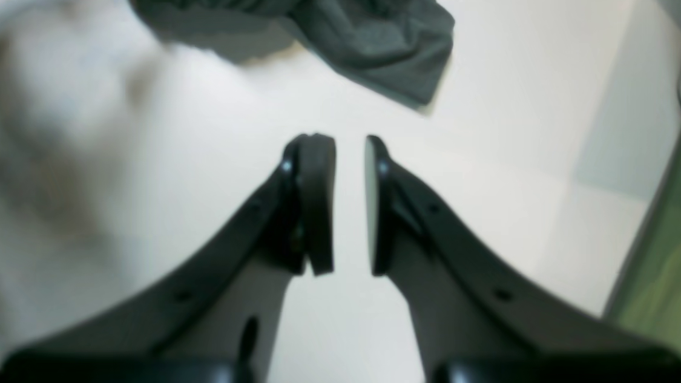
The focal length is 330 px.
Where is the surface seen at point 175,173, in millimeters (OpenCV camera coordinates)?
(-116, -13, 236)

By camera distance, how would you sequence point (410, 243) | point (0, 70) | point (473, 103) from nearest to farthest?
point (410, 243)
point (0, 70)
point (473, 103)

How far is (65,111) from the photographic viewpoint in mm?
221

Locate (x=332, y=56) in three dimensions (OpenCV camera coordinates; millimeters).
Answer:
(-6, -112, 272)

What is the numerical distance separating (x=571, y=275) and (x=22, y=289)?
440 millimetres

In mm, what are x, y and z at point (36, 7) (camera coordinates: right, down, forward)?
(-205, -124, 221)

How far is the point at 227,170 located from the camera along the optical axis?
246 millimetres

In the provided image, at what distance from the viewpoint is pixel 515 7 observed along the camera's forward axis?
338 millimetres

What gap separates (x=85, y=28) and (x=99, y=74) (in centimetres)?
3.4

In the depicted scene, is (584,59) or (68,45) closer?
(68,45)

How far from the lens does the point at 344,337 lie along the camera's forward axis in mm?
258

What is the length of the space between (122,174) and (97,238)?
0.044 meters

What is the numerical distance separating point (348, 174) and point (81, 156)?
7.25 inches

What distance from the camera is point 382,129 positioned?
0.929 feet

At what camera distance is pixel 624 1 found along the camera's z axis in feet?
1.273

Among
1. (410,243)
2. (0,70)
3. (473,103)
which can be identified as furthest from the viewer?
(473,103)

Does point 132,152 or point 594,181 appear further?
point 594,181

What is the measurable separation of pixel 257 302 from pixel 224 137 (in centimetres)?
19.4

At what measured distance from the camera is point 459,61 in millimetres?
311

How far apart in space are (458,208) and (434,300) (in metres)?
0.237

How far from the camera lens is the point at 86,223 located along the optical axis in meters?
0.219

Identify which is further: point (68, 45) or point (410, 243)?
point (68, 45)

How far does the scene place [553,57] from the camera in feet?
1.137
